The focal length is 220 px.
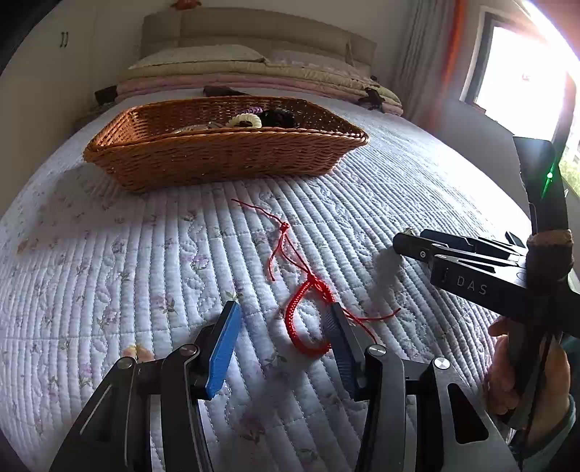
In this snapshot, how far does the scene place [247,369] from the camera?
10.1 cm

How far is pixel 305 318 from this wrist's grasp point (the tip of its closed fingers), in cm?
1.4

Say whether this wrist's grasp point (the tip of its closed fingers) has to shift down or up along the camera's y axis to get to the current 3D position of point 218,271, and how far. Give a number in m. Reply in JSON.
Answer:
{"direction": "up", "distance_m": 0.020}

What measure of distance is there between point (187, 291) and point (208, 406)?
69 mm

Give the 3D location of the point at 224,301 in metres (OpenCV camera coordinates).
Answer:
(-0.035, 0.031, 0.126)

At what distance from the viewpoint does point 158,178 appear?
0.567 feet

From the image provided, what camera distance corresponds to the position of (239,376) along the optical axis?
0.321 feet

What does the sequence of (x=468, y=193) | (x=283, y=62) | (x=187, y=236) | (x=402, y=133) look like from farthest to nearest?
(x=283, y=62) → (x=402, y=133) → (x=468, y=193) → (x=187, y=236)

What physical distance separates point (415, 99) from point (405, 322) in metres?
2.247

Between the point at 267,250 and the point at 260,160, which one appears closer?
the point at 267,250

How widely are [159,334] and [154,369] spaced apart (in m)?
0.040

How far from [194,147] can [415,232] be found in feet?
0.732

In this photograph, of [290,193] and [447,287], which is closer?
[447,287]

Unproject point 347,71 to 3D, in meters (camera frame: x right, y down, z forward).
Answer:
(0.378, -1.074, 1.009)

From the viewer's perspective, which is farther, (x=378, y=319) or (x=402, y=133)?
(x=402, y=133)

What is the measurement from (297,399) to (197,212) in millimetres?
155

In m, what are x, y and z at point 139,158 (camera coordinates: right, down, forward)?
(-0.114, -0.070, 0.138)

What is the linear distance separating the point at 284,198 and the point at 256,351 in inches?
5.53

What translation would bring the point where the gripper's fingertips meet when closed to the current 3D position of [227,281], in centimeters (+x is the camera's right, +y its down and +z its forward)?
(-3.6, -1.4, 0.5)

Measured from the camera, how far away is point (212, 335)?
86 millimetres

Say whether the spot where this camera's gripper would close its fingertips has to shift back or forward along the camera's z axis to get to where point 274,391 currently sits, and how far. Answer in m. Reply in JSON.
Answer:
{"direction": "back", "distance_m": 0.035}

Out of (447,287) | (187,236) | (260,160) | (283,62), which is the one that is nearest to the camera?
(447,287)

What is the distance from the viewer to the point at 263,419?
0.084m

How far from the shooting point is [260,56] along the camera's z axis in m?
0.831

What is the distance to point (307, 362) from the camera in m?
0.109

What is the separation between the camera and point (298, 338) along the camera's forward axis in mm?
116

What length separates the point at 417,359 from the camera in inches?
4.52
